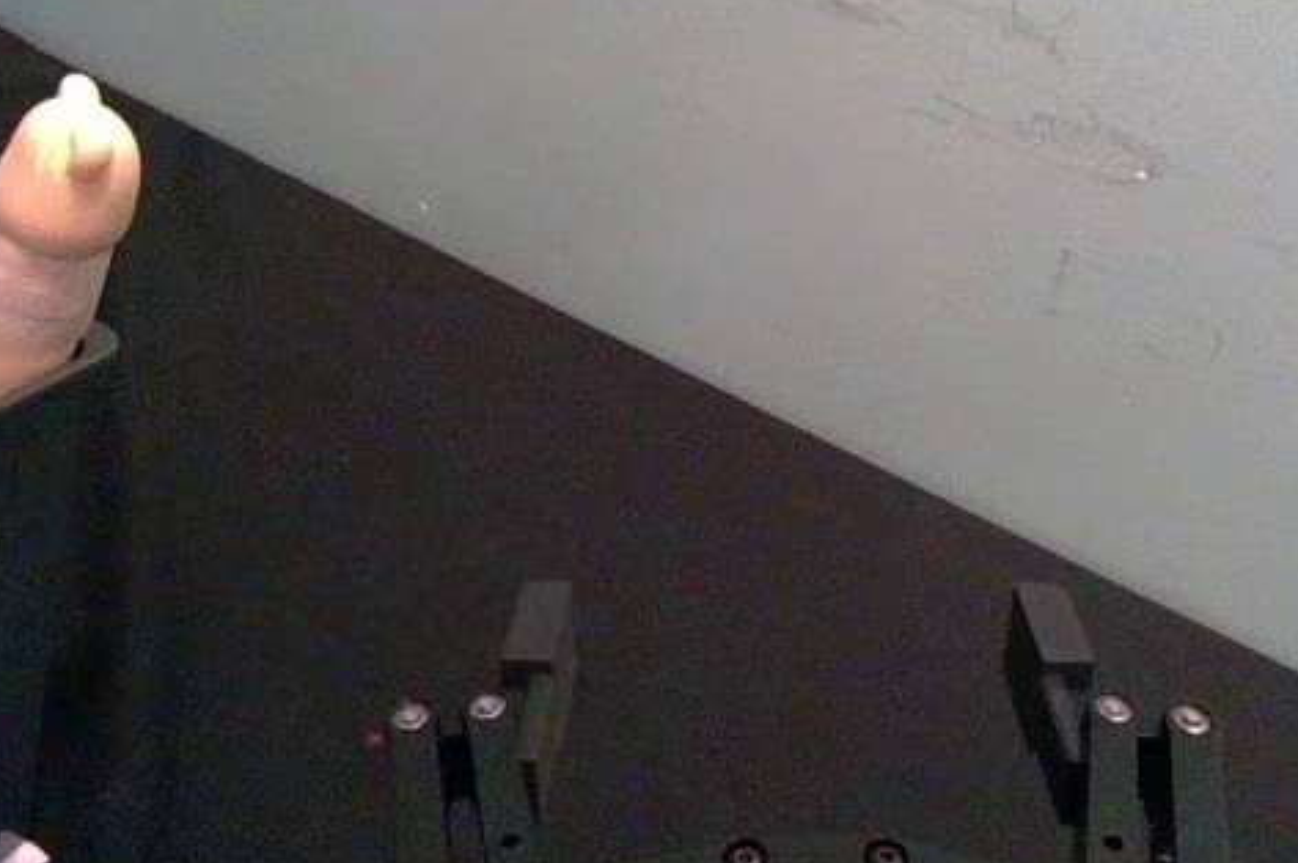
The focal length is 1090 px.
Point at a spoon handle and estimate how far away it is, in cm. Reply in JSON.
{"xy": [59, 234], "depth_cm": 14.1}
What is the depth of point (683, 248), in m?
0.445
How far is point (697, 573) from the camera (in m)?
0.355
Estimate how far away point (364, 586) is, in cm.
30.7
